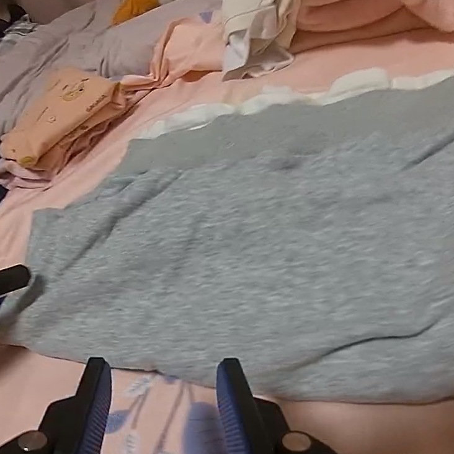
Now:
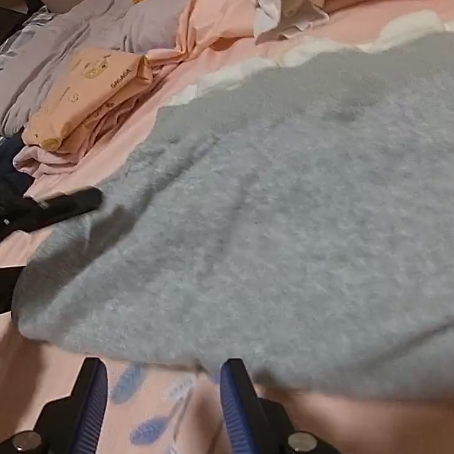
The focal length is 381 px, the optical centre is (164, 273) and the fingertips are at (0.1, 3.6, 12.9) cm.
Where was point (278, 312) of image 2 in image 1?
[218, 328]
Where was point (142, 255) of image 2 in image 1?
[110, 276]
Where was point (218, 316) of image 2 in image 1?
[171, 329]
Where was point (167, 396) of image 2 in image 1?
[127, 393]
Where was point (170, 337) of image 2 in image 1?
[131, 345]
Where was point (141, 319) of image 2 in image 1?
[107, 329]
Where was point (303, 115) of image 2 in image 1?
[253, 161]
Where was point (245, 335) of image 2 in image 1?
[192, 345]
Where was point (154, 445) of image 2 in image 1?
[117, 433]
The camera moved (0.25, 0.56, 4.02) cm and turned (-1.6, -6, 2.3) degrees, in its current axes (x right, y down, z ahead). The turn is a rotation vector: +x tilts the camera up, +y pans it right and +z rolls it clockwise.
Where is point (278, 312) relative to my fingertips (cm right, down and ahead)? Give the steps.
In image 1: (218, 328)
Lens distortion: too large to triangulate
Depth ≈ 15.0 cm
Right of the camera = (x − centre x) × depth / focal length = (278 − 164) × 15.0 / 381 = 4.5 cm
Down from the camera = (y − centre y) × depth / focal length = (312 − 273) × 15.0 / 381 = 1.5 cm
Offset = (right, down, depth) − fingertips = (4.5, 1.5, 15.0) − (0.1, 3.6, 12.9) = (4.4, -2.1, 2.1) cm
Between the fingers? no
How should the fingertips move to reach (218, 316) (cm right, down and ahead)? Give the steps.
In image 1: (171, 329)
Lens distortion: small
Corrected for the turn = (171, 329) rotated by (1.6, 6, -2.3) degrees = (213, 317)
Shift in x = 213 − 218 = -5 px, too small to triangulate
Depth ≈ 17.0 cm
Right of the camera = (x − centre x) × depth / focal length = (218 − 164) × 17.0 / 381 = 2.4 cm
Down from the camera = (y − centre y) × depth / focal length = (316 − 273) × 17.0 / 381 = 1.9 cm
Offset = (right, down, depth) − fingertips = (2.4, 1.9, 17.0) − (0.1, 3.6, 12.9) = (2.3, -1.7, 4.1) cm
Between the fingers? no
